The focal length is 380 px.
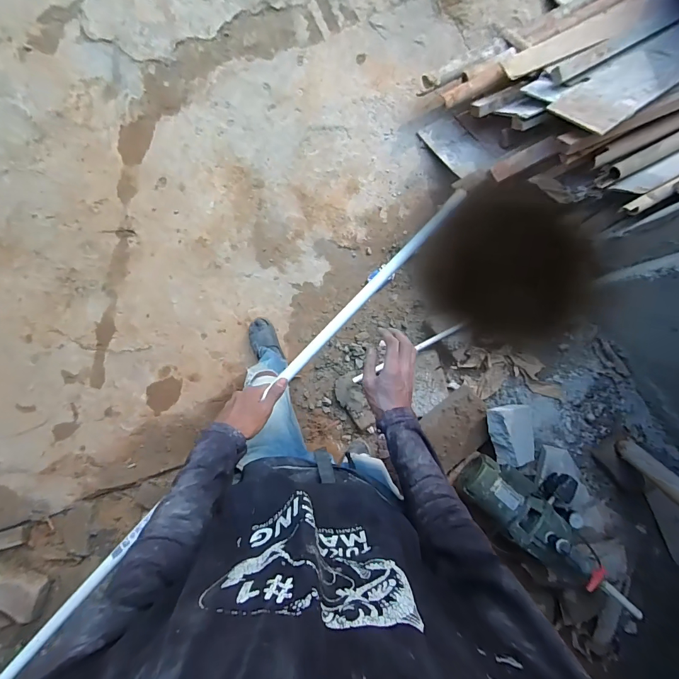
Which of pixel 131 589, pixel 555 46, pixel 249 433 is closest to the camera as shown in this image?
pixel 131 589

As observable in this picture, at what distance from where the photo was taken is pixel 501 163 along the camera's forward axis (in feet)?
4.289

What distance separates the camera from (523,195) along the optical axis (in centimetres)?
135.2

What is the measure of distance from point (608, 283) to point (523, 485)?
755mm

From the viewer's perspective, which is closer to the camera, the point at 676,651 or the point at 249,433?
the point at 249,433

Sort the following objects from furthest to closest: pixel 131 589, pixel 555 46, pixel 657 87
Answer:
pixel 555 46 > pixel 657 87 > pixel 131 589

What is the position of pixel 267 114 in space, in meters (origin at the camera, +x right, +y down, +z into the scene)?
(-0.283, -0.884, 1.476)

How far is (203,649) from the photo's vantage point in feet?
0.774

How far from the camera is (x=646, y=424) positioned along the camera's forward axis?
4.603ft

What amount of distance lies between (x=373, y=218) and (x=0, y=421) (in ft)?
5.340

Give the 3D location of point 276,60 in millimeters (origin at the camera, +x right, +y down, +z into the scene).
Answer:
(-249, -1112, 1496)

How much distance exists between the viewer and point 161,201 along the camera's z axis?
4.769 ft

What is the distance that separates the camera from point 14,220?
1.448 metres

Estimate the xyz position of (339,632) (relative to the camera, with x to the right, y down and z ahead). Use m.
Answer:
(0.000, 0.203, 0.261)

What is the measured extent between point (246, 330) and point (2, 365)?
36.87 inches

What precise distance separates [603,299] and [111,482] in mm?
1965

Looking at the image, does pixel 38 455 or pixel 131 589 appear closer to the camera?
pixel 131 589

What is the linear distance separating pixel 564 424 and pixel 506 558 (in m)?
0.540

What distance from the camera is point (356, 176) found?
150.4 centimetres

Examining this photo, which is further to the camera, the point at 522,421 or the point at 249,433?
the point at 522,421

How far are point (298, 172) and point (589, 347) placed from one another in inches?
51.97

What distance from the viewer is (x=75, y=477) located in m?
1.451

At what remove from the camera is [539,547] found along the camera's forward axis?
3.888 feet
